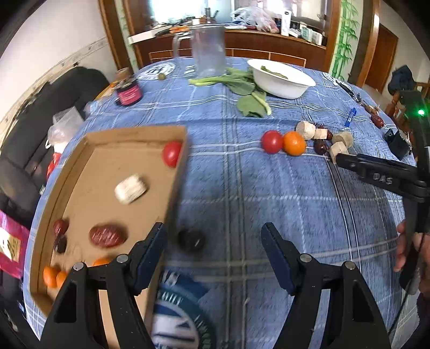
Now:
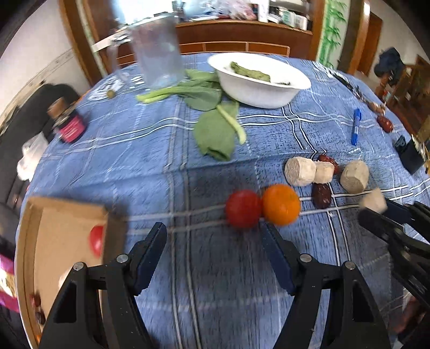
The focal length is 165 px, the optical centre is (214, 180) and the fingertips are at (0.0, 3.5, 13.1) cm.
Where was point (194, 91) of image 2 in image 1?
[236, 81]
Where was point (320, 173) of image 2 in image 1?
[318, 132]
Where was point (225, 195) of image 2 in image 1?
[260, 136]
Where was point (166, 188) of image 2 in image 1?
[221, 131]
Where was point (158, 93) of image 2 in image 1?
[207, 79]
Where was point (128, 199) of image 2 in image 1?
[192, 136]
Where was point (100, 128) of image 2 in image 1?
[157, 97]
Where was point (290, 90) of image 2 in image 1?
[303, 86]
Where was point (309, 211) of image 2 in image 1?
[312, 154]
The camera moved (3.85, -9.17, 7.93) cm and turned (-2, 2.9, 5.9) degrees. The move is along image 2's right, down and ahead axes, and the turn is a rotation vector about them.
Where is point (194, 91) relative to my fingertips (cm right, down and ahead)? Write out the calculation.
In image 1: (236, 81)
Lens distortion: too large to triangulate
Depth by eye: about 21.8 cm
Right of the camera: about -2.8 cm
Down from the camera: about -13.1 cm
From the fingertips = (right, down, depth) - fingertips = (-2.8, -13.1, 21.8) - (0.0, 3.5, 13.1) = (-2.8, -16.6, 8.7) cm
Would closing now pinch that exact spot? no
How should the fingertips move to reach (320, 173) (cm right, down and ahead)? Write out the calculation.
In image 1: (318, 132)
Lens distortion: too large to triangulate
Depth by eye: about 13.7 cm
Right of the camera: about 10.4 cm
Down from the camera: about -0.7 cm
From the fingertips = (right, down, depth) - fingertips = (10.4, -0.7, 13.7) - (0.0, 3.5, 13.1) = (10.4, -4.2, 0.6) cm
Would closing now pinch that exact spot? no
